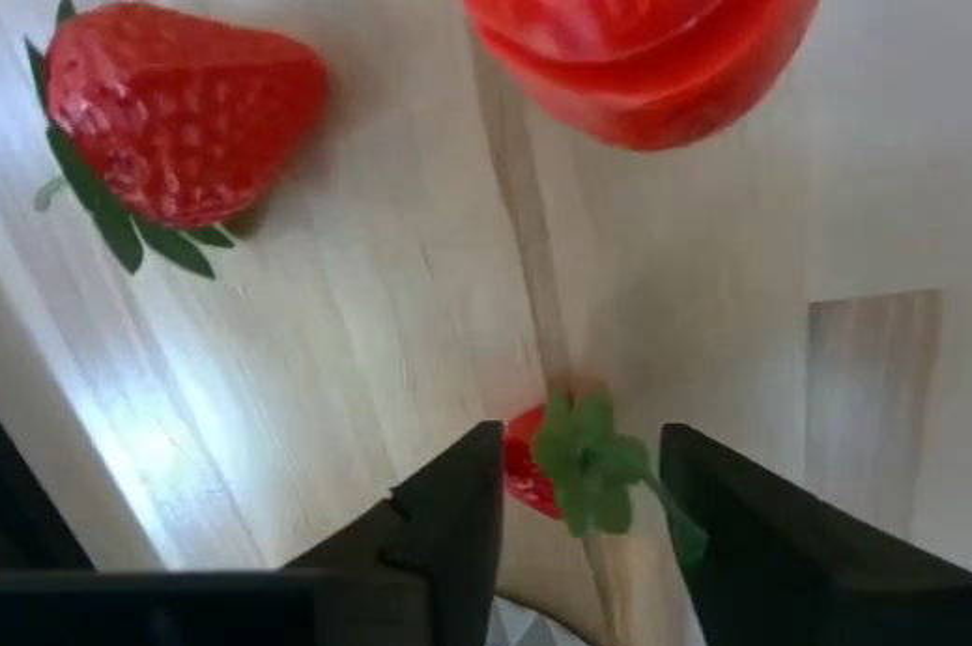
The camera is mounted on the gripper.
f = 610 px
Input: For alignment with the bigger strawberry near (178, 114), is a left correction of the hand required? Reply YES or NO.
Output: YES
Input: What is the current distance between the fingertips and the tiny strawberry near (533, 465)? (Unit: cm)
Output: Approx. 1.0 cm
